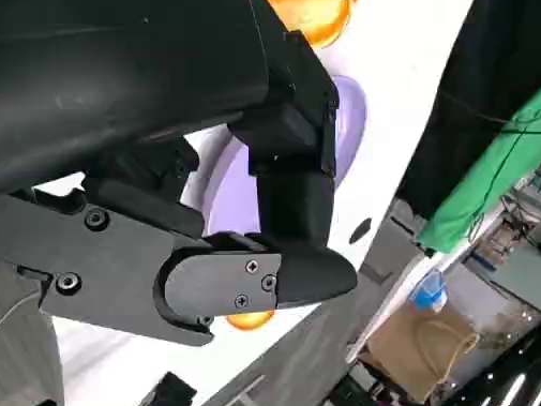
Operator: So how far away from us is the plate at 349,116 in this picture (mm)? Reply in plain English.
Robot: The depth of the plate at 349,116 is 400 mm.
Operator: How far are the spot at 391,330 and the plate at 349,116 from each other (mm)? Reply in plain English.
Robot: distance from the spot at 391,330 to the plate at 349,116 is roughly 1085 mm
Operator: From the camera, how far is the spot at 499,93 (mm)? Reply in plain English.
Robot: The distance between the lens and the spot at 499,93 is 708 mm.
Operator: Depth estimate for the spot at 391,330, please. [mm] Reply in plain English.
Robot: The z-distance from the camera to the spot at 391,330 is 1319 mm.
